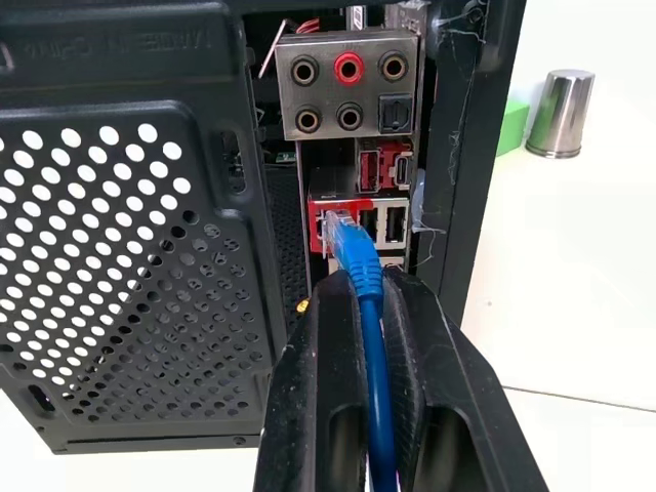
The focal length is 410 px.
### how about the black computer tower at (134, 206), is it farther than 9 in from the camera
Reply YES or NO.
NO

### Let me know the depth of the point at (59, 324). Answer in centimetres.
Depth: 15.1 cm.

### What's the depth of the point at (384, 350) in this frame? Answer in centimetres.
7.9 cm from the camera.

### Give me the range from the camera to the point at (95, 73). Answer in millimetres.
The point at (95, 73) sits about 102 mm away.

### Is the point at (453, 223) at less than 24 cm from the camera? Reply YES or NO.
YES

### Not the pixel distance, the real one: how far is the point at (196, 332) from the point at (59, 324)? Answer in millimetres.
About 51 mm, straight-line.

